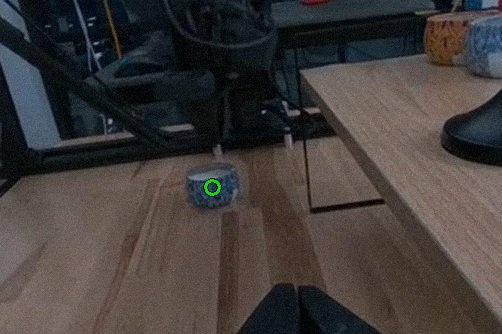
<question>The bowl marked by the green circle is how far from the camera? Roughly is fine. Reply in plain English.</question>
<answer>That's 54cm.</answer>
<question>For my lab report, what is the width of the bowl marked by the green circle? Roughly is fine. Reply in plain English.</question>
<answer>Something like 6cm.</answer>
